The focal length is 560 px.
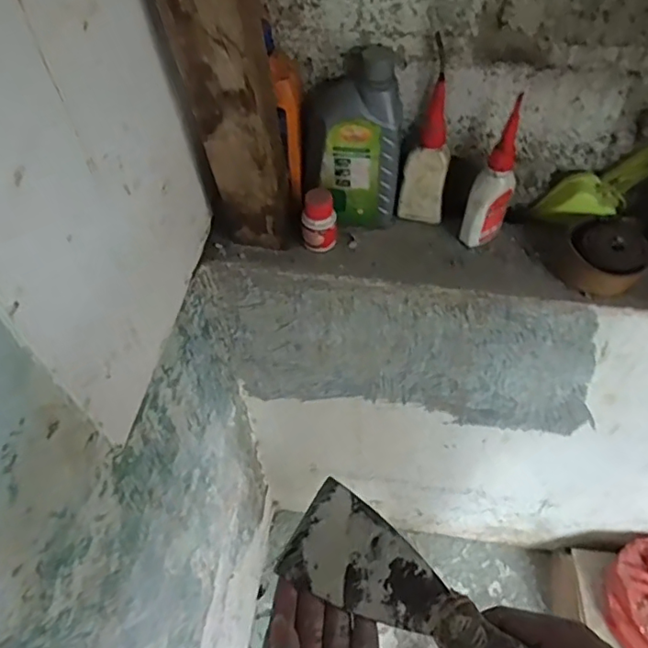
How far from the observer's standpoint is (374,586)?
32.4 centimetres

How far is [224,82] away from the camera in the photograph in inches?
19.76

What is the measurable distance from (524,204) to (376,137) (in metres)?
0.239

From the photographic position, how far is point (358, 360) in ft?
2.646

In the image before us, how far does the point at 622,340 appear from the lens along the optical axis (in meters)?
0.675

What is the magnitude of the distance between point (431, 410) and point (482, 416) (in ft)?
0.252

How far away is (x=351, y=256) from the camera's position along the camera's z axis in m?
0.698

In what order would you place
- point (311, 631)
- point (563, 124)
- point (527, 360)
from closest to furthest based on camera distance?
point (311, 631)
point (563, 124)
point (527, 360)

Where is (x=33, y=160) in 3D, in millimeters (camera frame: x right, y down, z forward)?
(-188, -106, 365)

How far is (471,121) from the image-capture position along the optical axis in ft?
2.109

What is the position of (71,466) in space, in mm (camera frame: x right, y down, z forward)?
(-209, 118, 466)

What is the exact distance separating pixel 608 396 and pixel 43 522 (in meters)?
0.690

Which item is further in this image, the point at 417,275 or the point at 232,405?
the point at 232,405

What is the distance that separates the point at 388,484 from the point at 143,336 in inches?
29.41

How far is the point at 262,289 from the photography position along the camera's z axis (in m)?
0.719

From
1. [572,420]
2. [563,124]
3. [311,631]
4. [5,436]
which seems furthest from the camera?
[572,420]

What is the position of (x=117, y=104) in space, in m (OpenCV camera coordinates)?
(-0.166, -0.176, 0.451)

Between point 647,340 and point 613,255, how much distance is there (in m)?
0.114

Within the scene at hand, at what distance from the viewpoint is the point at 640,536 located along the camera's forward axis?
3.689ft

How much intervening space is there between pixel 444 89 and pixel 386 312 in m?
0.267

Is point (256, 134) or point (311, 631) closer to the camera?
point (311, 631)

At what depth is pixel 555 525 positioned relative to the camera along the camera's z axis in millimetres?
1189

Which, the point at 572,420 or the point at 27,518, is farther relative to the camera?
the point at 572,420
